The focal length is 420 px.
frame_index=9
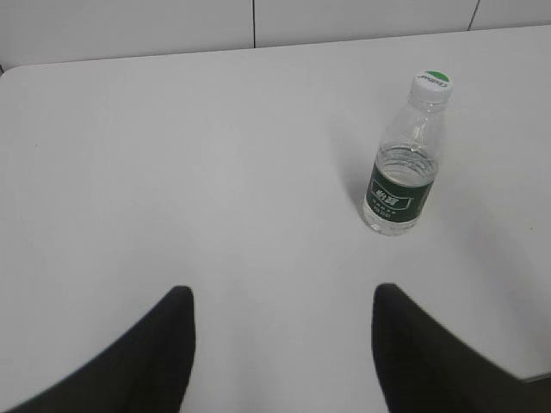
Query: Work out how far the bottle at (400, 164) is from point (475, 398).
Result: 32.7 cm
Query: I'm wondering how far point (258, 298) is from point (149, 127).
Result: 30.7 cm
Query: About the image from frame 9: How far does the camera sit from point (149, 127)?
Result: 58.4 cm
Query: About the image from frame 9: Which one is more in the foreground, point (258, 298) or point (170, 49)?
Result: Point (258, 298)
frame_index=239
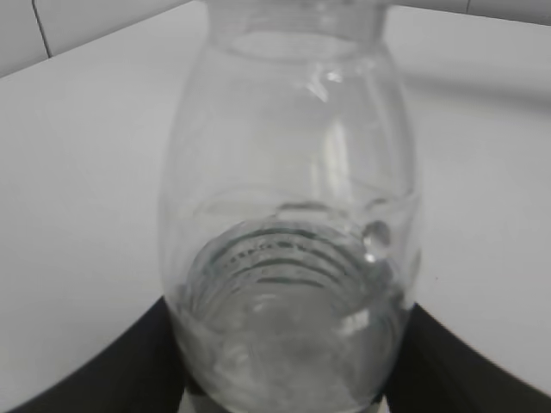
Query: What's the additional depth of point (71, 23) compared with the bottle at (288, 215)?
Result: 18.4 cm
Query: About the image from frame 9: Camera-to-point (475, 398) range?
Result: 6.8 cm
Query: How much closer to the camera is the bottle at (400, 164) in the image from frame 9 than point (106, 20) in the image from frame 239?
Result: 9.8 cm
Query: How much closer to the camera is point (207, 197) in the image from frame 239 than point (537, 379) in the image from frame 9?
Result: 8.4 cm
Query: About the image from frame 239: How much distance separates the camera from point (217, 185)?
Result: 27.4 cm
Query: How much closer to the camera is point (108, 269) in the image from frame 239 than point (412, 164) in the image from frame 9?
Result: 15.8 cm
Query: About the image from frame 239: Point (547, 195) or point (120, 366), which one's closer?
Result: Point (120, 366)
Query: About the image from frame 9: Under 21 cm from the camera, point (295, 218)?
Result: No
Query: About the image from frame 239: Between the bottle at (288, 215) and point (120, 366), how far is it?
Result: 17.4 cm
